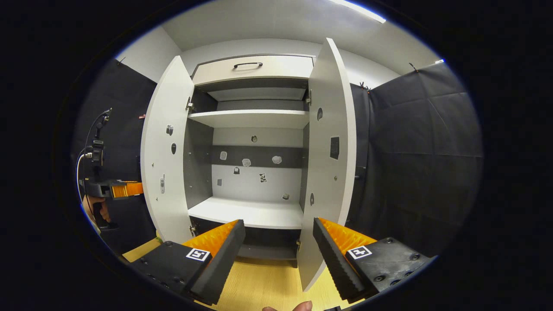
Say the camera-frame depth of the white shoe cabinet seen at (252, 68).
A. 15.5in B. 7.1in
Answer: A
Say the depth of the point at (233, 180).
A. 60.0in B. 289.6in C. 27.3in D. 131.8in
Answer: C
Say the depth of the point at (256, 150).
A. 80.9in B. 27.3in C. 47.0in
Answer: B
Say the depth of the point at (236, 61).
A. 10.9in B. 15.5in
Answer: B
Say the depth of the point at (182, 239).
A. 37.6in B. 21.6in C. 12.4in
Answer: C
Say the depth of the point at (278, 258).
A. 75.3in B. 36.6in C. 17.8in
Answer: C
